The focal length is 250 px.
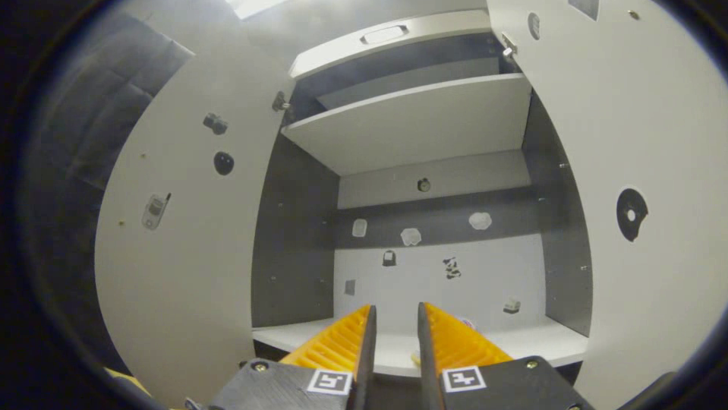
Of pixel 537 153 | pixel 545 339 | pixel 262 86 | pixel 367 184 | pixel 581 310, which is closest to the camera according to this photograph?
pixel 581 310

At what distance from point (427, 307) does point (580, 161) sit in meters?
0.217

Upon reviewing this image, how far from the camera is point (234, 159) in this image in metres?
0.363

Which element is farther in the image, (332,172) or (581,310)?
(332,172)

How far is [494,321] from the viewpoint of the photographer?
0.385 meters

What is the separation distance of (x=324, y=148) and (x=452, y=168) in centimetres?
31.1

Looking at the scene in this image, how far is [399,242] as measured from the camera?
0.549m

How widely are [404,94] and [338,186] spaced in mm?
375

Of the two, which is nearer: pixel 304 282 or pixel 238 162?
pixel 238 162

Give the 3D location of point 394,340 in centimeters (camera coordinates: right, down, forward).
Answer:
(4.7, 27.9, 37.5)

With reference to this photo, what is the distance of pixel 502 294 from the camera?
402 mm

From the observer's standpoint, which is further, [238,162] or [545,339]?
[238,162]

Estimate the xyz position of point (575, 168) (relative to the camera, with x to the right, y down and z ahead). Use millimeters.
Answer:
(219, -44, 181)

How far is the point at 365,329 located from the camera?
4.51 inches

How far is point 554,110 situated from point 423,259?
0.418 m

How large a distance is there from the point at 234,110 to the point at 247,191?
166 mm

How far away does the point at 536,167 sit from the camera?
15.20 inches

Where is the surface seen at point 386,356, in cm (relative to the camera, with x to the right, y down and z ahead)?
(2.4, 24.2, 28.0)

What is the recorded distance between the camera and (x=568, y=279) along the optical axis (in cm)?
24.8

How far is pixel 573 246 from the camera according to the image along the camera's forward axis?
0.779 feet

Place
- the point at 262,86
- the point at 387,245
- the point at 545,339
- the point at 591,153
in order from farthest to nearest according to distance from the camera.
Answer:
the point at 387,245 → the point at 262,86 → the point at 545,339 → the point at 591,153

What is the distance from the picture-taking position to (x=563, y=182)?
25.9 centimetres

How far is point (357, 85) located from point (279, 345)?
24.64 inches
